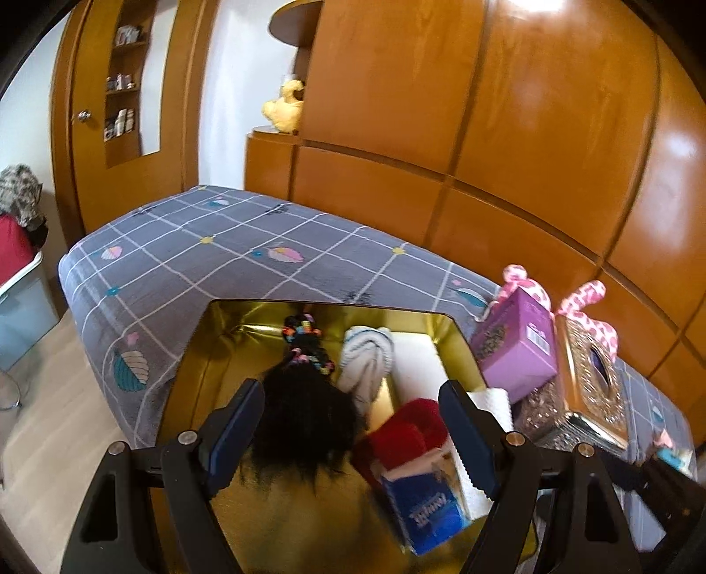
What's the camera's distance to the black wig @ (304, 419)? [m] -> ~0.179 metres
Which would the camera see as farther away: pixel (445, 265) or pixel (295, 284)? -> pixel (445, 265)
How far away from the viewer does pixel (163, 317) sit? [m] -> ~0.291 metres
